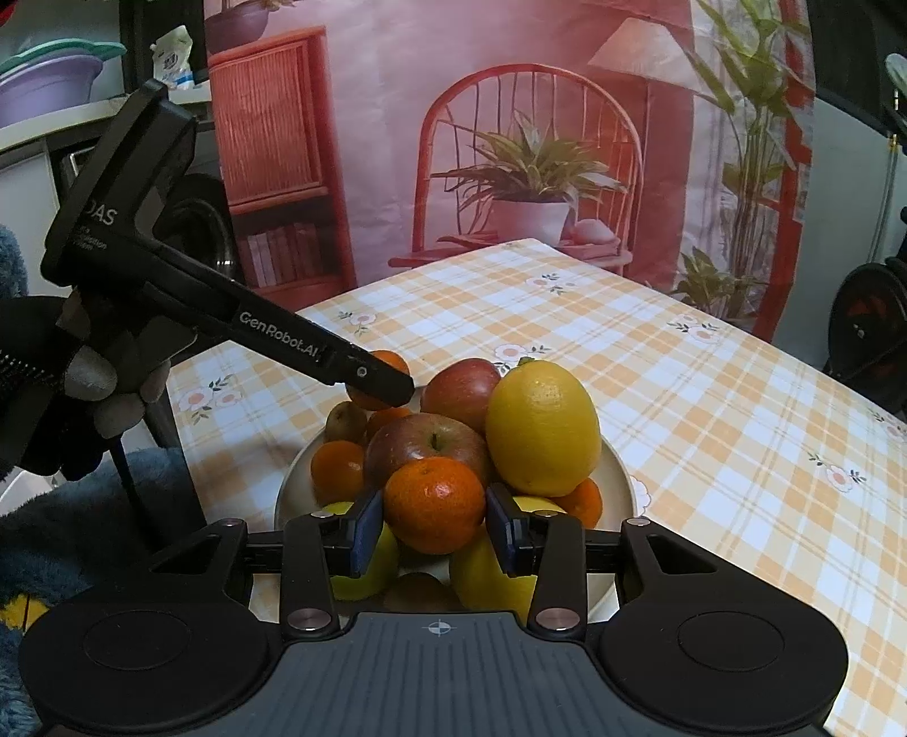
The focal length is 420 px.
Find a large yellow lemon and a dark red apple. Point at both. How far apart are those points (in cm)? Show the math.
Large yellow lemon: at (543, 436), depth ≈ 17.5 cm
Dark red apple: at (407, 439), depth ≈ 20.1 cm
Gap across the image ≈ 5.9 cm
Depth gap = 20.1 - 17.5 = 2.6 cm
Straight-line distance = sqrt(gap across the image^2 + depth gap^2) = sqrt(5.9^2 + 2.6^2) = 6.4 cm
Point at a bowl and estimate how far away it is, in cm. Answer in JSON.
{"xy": [297, 495], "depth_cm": 23.1}
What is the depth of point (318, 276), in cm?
71.3
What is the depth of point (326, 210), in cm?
64.7
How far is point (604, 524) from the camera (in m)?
0.210
